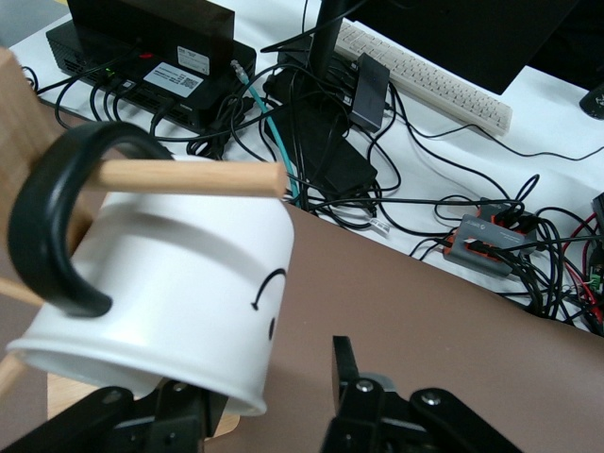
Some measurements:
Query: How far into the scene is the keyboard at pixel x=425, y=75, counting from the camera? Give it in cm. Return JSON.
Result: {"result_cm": 73.4}
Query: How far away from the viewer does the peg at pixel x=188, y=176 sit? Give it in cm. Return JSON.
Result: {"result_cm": 10.1}
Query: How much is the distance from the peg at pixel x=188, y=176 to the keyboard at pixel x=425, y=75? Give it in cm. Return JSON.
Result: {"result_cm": 75.1}
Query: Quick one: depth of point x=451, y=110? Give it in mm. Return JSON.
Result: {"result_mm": 714}
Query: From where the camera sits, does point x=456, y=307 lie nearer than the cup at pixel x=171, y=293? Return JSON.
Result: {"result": false}
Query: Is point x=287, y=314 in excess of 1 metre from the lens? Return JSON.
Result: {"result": false}
